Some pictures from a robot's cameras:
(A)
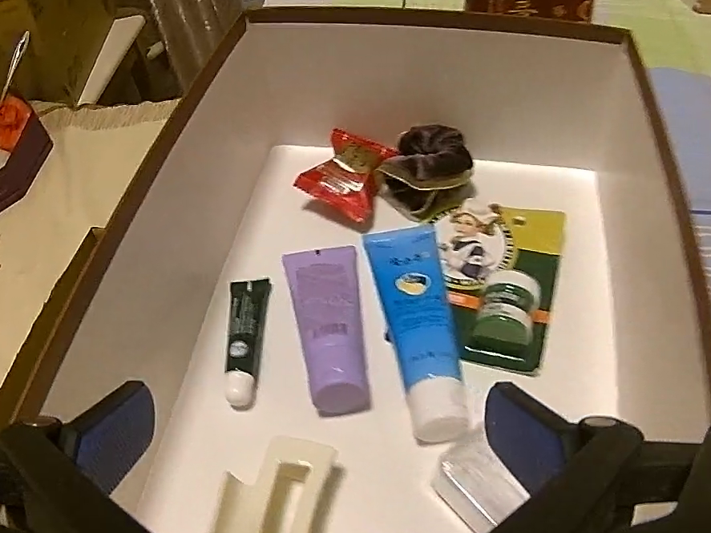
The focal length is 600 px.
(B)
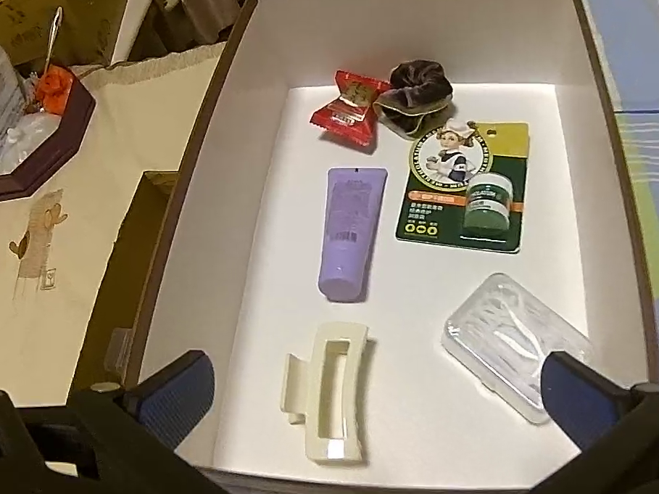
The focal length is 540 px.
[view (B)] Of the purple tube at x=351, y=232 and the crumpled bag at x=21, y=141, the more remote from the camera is the crumpled bag.
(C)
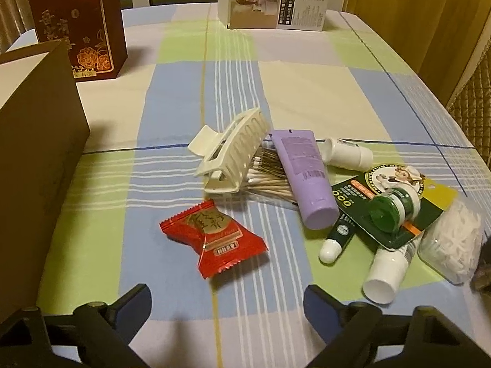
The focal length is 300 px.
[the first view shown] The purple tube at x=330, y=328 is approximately thirty-three millimetres in width.
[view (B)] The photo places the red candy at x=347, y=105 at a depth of four hundred twenty-five millimetres.
